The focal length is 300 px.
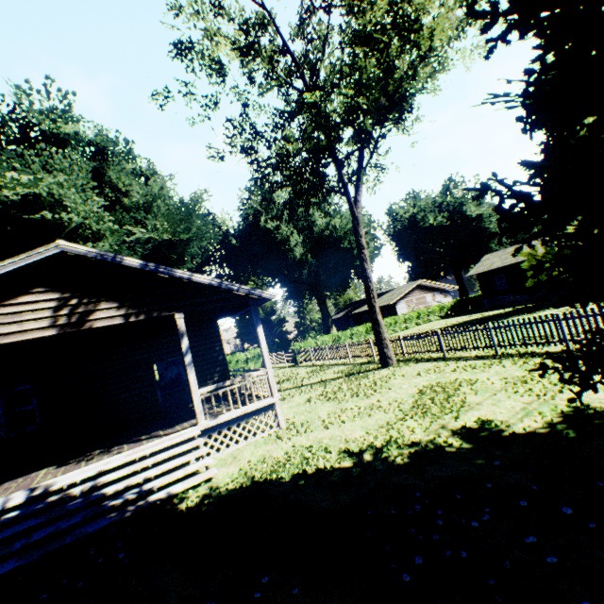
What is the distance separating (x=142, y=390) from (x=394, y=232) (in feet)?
172

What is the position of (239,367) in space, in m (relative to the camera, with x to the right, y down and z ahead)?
(-6.60, 6.90, 31.75)

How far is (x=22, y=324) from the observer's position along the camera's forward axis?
24.3ft

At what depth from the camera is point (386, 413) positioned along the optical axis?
914 centimetres

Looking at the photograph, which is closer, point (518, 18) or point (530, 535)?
point (530, 535)

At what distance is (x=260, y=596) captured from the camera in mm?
3762

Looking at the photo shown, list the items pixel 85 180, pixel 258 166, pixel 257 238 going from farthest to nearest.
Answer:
pixel 257 238
pixel 85 180
pixel 258 166

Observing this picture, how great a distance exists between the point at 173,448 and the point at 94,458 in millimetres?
2369

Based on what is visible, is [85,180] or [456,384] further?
[85,180]

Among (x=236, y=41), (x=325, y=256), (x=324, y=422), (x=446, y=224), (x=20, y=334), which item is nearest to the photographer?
(x=20, y=334)

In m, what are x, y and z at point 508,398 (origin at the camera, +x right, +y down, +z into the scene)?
(5.45, 2.55, 7.98)

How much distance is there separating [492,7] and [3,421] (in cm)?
1715

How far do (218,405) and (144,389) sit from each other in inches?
136

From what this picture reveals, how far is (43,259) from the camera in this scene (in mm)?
7828

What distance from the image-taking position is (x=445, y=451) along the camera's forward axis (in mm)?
6102

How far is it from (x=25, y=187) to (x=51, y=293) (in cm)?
1403

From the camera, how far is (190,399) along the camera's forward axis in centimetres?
1352

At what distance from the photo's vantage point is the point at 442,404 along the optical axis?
8586mm

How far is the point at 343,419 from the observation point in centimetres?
959

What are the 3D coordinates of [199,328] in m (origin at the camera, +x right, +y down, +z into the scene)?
(-4.87, 1.28, 14.36)

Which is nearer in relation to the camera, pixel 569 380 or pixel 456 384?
pixel 569 380

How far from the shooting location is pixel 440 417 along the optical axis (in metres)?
7.70

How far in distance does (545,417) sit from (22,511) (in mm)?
11402
